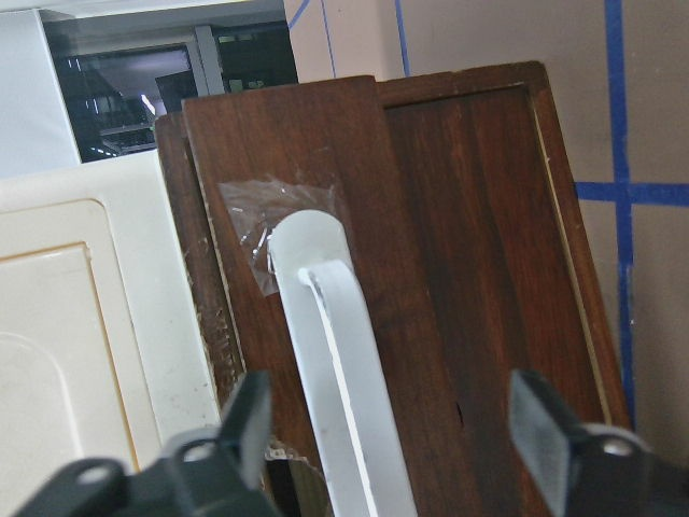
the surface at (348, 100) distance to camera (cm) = 24
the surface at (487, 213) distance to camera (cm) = 26
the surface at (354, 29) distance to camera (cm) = 53
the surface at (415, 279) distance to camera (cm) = 25
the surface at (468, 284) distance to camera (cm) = 26
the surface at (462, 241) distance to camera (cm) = 26
